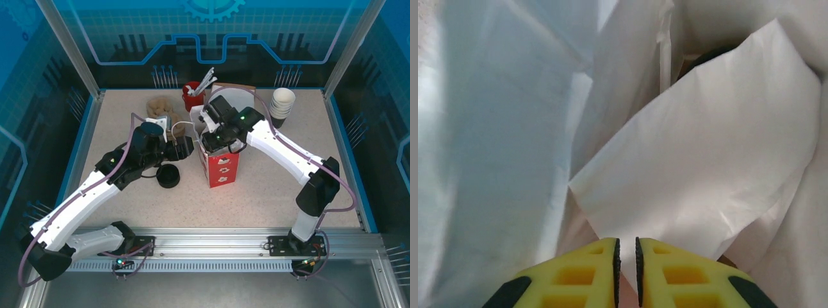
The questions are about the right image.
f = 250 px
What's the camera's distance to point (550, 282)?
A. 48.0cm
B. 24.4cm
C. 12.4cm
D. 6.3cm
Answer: D.
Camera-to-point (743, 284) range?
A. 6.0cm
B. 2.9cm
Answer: A.
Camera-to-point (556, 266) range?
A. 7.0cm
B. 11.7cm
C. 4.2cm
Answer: A.
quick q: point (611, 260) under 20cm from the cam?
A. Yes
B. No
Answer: A.
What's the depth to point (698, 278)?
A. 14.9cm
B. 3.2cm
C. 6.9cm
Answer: C.
